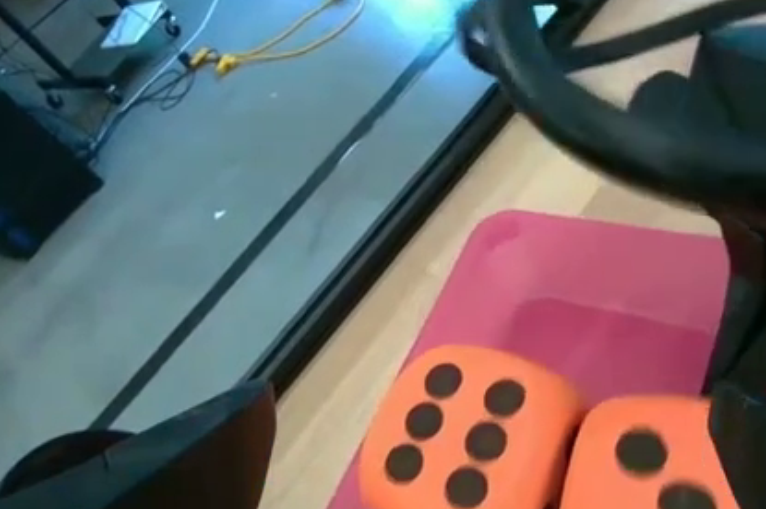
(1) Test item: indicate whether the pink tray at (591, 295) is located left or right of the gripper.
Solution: Right
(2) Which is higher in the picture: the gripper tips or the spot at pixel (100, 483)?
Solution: The gripper tips
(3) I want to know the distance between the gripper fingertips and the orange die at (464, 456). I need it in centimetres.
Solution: 14.8 cm
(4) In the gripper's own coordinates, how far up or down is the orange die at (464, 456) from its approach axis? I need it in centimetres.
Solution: Down by 9.1 cm
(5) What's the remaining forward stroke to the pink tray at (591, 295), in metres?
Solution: 0.246 m
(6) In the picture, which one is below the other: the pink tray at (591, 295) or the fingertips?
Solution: The fingertips
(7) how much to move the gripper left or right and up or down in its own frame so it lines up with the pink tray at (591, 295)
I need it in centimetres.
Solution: Right by 8.7 cm / down by 6.5 cm
